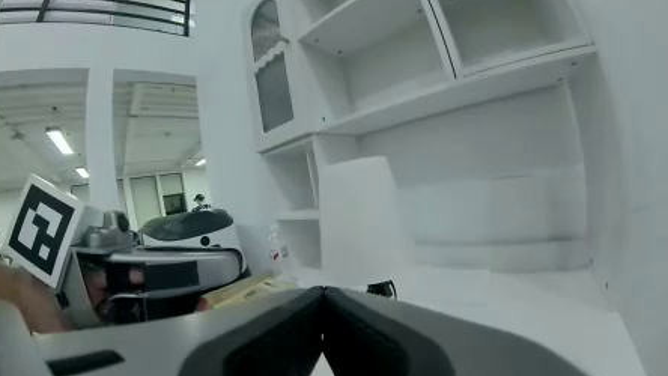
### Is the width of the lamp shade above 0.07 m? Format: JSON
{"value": true}

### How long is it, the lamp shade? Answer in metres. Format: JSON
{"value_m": 0.17}

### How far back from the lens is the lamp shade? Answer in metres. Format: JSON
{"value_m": 0.31}

